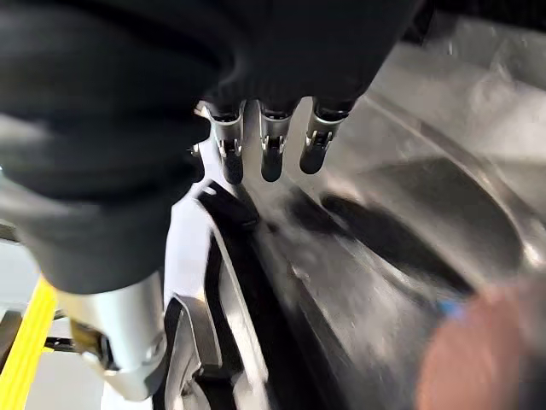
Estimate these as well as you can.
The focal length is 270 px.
deeper of pixel <516, 162> and pixel <497, 347> ... pixel <516, 162>
deeper of pixel <316, 38> and pixel <484, 243> ... pixel <484, 243>
estimated depth of pixel <74, 313> ... 76 mm
pixel <156, 252> depth ... 75 mm
